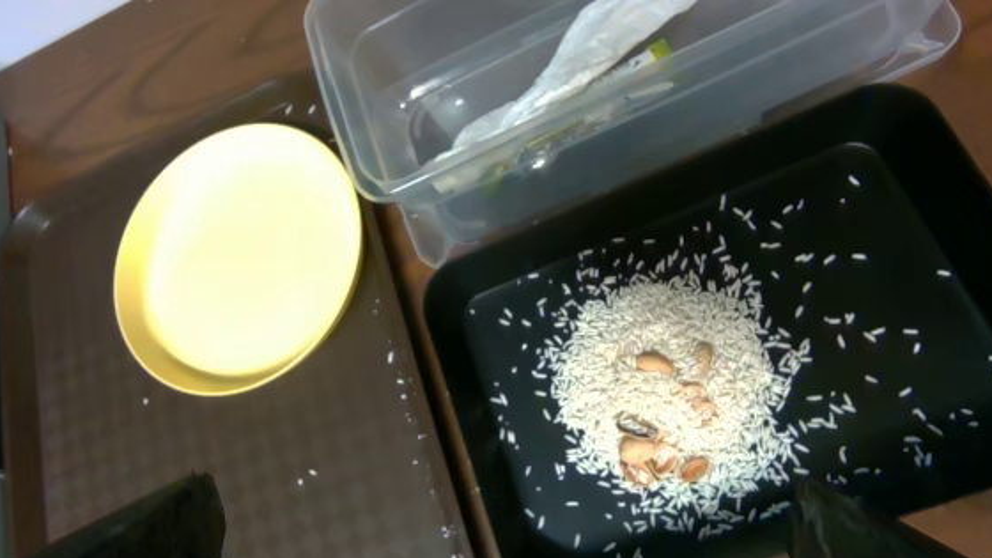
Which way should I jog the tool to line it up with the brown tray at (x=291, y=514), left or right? Left
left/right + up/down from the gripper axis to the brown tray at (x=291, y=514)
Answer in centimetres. Left 12.4 cm; down 17.8 cm
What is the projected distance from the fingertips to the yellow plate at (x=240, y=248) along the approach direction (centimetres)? 30.0 cm
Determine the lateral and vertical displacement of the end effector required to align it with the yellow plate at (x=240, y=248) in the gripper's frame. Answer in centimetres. Left 17.7 cm; down 4.9 cm
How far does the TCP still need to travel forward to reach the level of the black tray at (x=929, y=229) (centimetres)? 21.3 cm
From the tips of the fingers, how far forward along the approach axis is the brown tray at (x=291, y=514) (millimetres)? 189 mm
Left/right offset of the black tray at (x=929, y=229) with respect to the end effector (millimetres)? Right 219 mm
